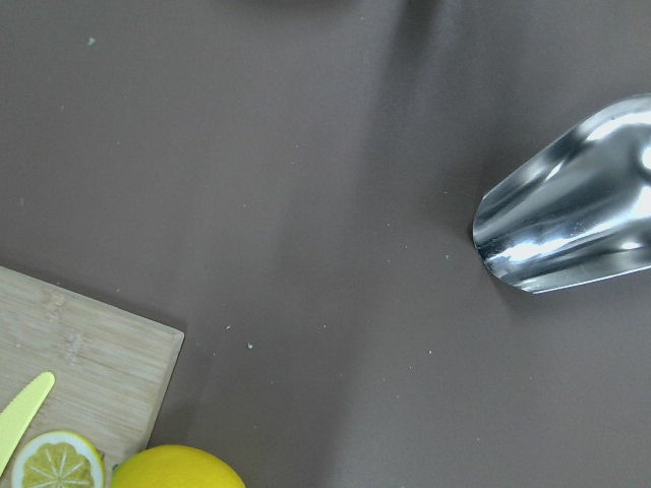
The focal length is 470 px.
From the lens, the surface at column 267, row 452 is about 30.9 cm away.
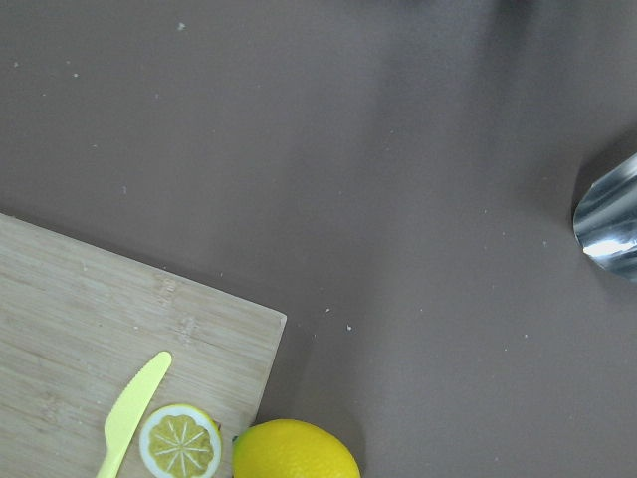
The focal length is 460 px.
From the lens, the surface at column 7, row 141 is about 35.5 cm away.
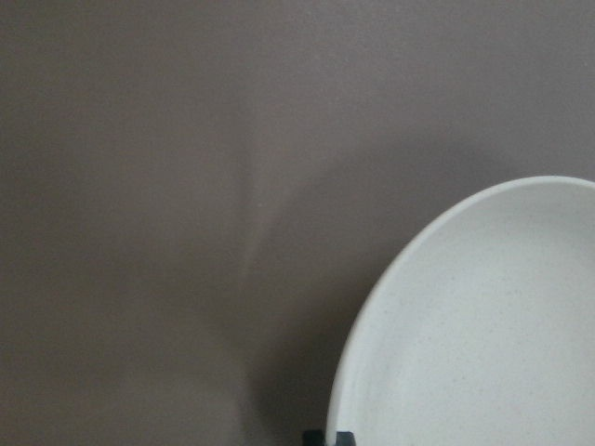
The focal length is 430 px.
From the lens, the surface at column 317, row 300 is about 19.8 cm away.
